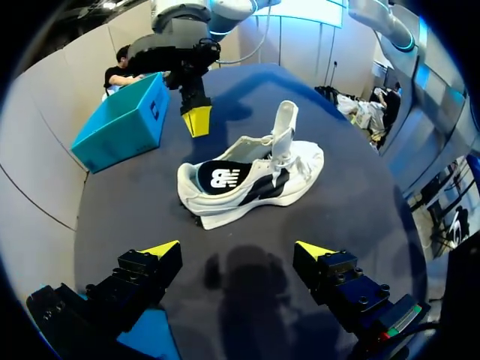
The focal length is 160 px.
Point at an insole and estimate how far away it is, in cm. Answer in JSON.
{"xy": [219, 176], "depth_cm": 23.9}
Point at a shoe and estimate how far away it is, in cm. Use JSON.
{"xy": [272, 169], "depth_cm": 22.8}
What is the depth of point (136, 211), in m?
0.30
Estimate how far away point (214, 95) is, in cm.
55.3
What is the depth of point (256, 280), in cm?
22.4
